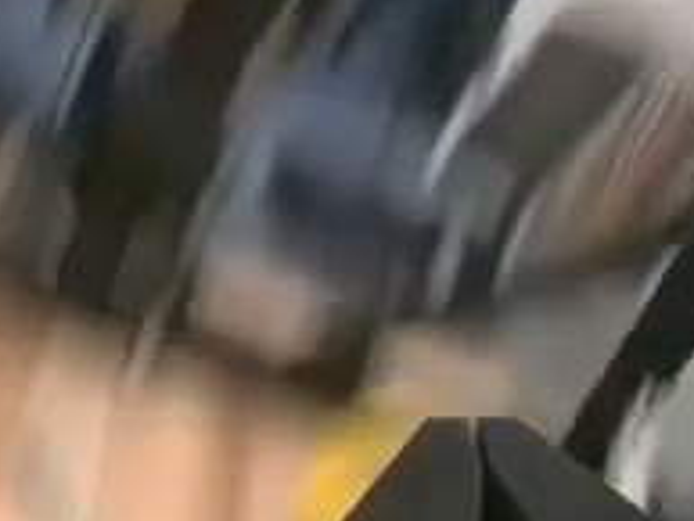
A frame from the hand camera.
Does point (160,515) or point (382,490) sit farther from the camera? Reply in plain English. Out of point (160,515) and point (382,490), the one further from the camera is point (160,515).
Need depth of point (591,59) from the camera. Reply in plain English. In this image, the depth of point (591,59) is roughly 89.7 inches.
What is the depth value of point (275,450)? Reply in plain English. Point (275,450) has a depth from the camera of 27.9 inches.
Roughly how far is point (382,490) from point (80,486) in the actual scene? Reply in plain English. Point (382,490) and point (80,486) sit about 20.3 inches from each other.
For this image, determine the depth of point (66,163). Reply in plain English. Seen from the camera, point (66,163) lies at a depth of 30.6 inches.
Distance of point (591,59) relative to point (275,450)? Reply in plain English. Taking depth into account, point (275,450) and point (591,59) are 68.2 inches apart.
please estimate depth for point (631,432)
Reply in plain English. Point (631,432) sits 30.1 inches from the camera.
